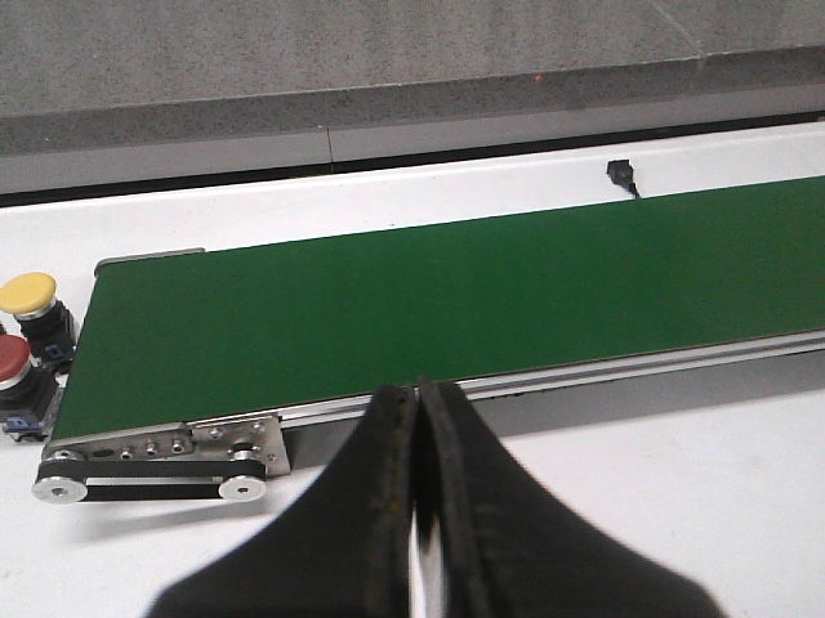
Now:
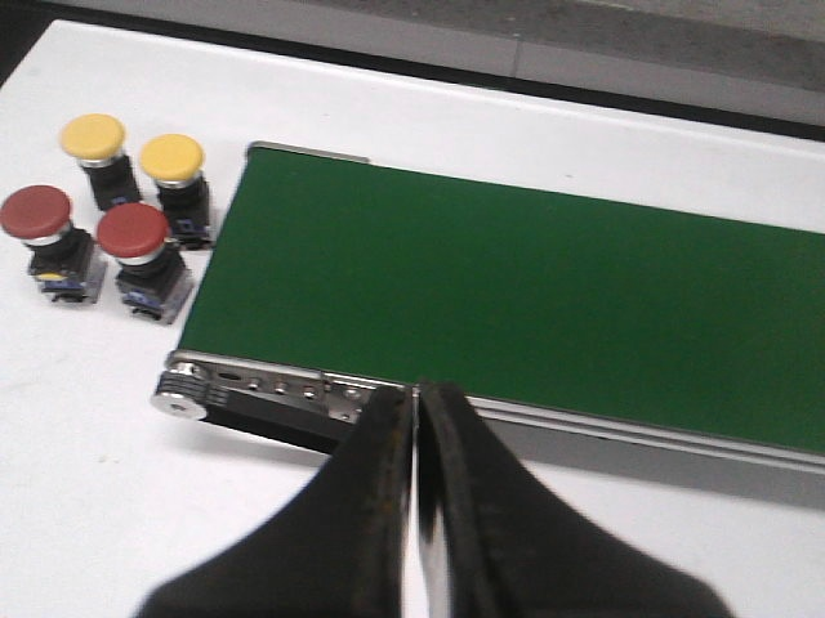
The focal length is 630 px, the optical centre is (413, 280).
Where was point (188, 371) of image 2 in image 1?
[63, 456]
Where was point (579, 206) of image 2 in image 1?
[388, 238]
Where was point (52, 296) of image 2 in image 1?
out of view
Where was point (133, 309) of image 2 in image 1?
[17, 437]
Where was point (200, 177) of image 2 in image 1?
[57, 303]
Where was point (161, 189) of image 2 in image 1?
[22, 323]
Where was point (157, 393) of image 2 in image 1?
[37, 482]
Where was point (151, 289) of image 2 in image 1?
[26, 409]
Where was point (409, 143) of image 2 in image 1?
[252, 235]
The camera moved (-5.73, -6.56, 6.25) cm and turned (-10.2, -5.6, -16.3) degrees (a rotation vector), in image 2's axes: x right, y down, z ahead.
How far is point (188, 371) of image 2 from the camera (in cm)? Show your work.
Same point in image 1: (63, 456)
Lens distortion: small
With the camera's turn undone = (63, 456) rotated by (10.2, 5.6, 16.3) degrees = (128, 247)
Parallax in y = 247 - 371 = -124 px
Pixels from centre = 247 - 280 = -33 px
Depth = (focal length × move down - pixels from centre × move ahead) / parallax = (630 × (-6.56) - (-33) × 6.25) / (-124) = (-4132.8 - (-206.25)) / (-124) = -3926.55 / (-124) = 31.7 cm
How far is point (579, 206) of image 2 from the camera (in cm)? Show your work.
Same point in image 1: (388, 238)
Lens distortion: small
With the camera's turn undone = (388, 238) rotated by (10.2, 5.6, 16.3) degrees = (479, 127)
Parallax in x = 479 - 579 = -100 px
Pixels from centre = 479 - 413 = 66 px
Depth = (focal length × move right - pixels from centre × move ahead) / parallax = (630 × (-5.73) - 66 × 6.25) / (-100) = (-3609.9 - 412.5) / (-100) = -4022.4 / (-100) = 40.2 cm
